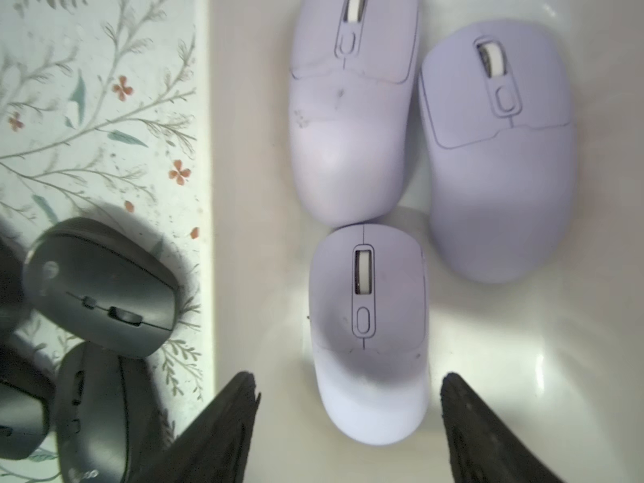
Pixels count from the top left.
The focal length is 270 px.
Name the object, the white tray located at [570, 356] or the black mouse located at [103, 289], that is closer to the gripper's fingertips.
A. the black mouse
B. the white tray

B

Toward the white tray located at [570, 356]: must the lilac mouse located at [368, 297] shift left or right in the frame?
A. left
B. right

B

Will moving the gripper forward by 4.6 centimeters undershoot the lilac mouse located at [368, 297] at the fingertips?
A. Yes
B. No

B

